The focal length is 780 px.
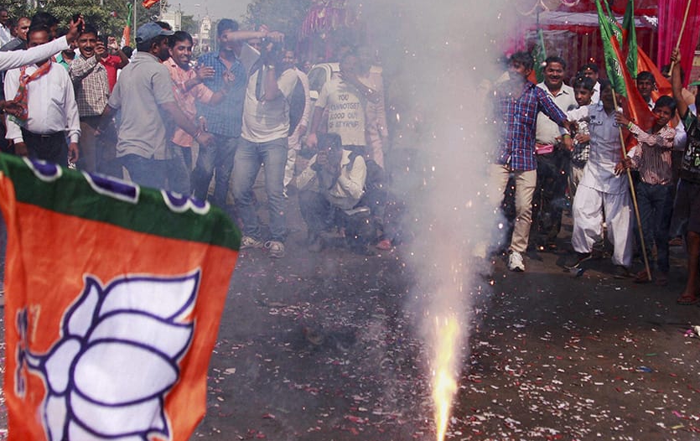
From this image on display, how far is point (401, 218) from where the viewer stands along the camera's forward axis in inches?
319

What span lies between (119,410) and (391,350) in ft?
10.2

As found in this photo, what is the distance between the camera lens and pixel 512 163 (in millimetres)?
7712

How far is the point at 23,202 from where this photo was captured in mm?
2111

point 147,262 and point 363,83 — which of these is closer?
point 147,262

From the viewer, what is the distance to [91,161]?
821 cm

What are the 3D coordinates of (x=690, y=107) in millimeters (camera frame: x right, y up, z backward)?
(3656, 1211, -8332)

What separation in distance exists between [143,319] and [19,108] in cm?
496

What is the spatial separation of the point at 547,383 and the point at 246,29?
5.12 meters

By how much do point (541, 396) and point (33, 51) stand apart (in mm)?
4411

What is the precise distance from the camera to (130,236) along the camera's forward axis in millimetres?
2246

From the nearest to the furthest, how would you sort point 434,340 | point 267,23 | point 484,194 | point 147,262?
point 147,262
point 434,340
point 484,194
point 267,23

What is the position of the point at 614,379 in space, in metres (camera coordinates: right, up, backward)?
(1.64, -0.98, -4.83)

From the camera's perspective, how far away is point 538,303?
257 inches

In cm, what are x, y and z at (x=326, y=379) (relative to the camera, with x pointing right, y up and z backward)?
(-14, -93, -456)

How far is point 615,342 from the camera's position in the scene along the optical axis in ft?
18.2

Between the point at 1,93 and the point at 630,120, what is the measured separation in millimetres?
5822

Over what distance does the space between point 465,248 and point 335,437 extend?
10.4 feet

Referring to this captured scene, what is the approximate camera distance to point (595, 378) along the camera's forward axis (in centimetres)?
483

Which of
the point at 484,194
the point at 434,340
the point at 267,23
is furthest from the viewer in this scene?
the point at 267,23

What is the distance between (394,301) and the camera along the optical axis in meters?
6.27

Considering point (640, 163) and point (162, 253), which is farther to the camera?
point (640, 163)

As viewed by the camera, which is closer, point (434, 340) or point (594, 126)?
point (434, 340)
